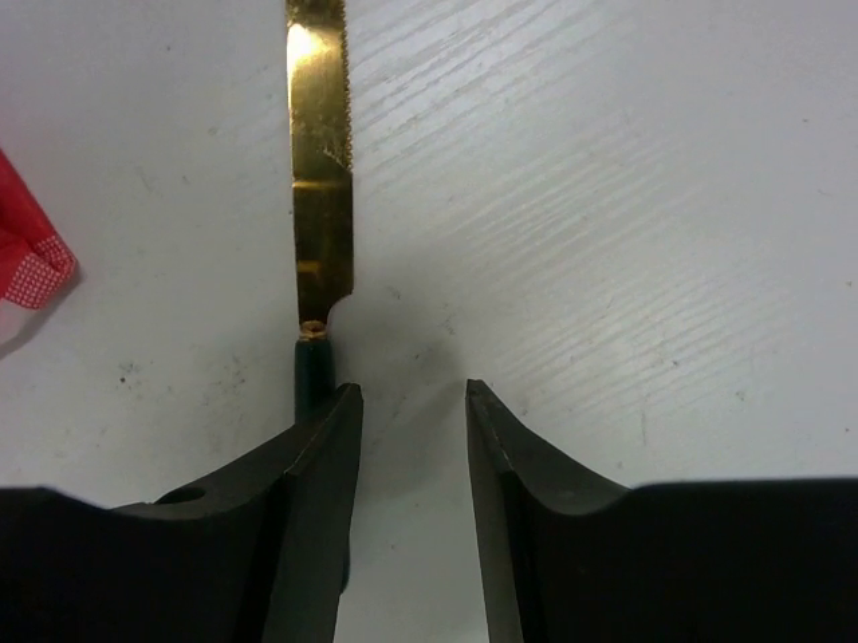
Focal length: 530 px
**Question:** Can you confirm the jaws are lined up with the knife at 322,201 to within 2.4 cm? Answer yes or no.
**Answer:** no

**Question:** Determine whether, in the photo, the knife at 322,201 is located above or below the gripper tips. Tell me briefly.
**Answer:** The knife at 322,201 appears above the gripper tips in the photo.

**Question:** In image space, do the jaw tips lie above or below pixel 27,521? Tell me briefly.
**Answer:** The jaw tips appear above pixel 27,521 in the picture.

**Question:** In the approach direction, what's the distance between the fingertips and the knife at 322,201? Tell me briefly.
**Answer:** Roughly 3.7 cm.

